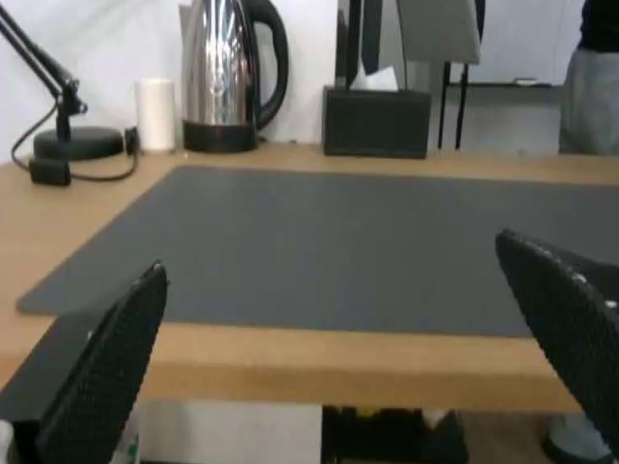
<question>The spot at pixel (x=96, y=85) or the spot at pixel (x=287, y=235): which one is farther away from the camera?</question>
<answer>The spot at pixel (x=96, y=85).</answer>
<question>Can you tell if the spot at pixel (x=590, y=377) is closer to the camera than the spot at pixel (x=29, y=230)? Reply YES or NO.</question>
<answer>YES.</answer>
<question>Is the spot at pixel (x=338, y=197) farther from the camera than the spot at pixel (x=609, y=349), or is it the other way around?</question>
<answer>The spot at pixel (x=338, y=197).</answer>
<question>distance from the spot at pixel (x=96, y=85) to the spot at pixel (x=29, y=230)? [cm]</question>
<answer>~54.8cm.</answer>
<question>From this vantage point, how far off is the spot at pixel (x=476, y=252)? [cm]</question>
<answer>~37.8cm.</answer>
